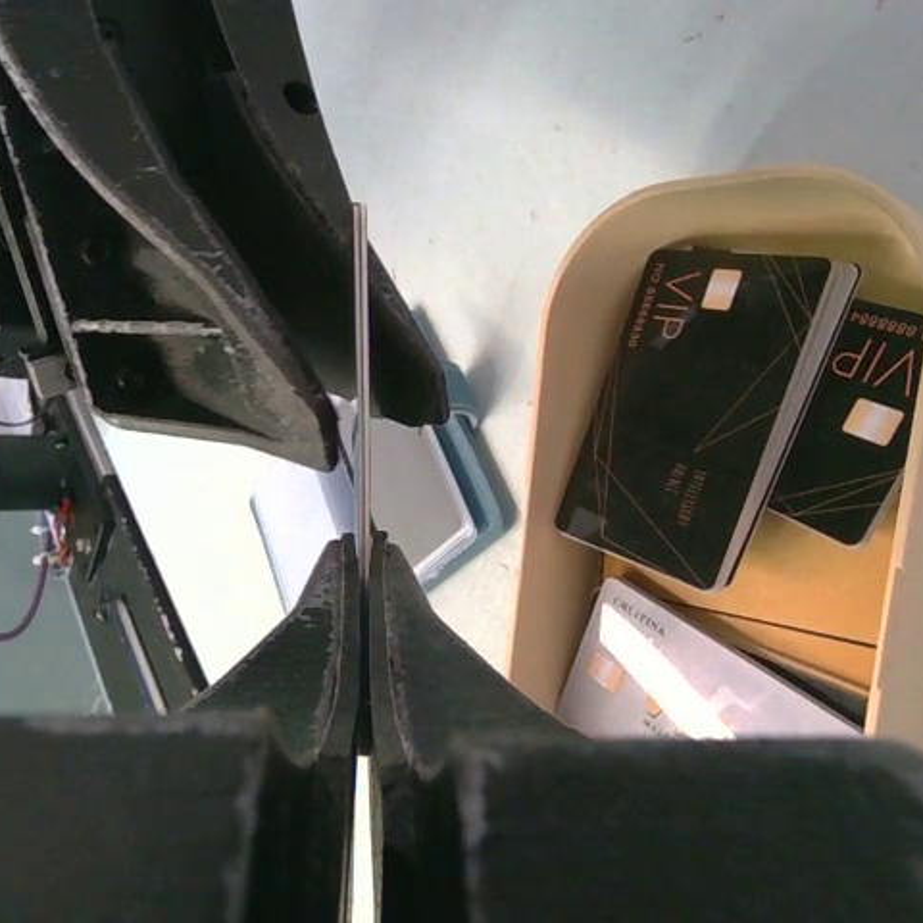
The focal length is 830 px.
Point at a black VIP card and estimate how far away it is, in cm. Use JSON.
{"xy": [845, 462], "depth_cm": 19.0}
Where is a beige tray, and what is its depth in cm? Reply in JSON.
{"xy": [789, 210], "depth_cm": 19.4}
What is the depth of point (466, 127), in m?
0.322
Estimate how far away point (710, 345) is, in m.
0.215
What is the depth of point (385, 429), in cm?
34.8
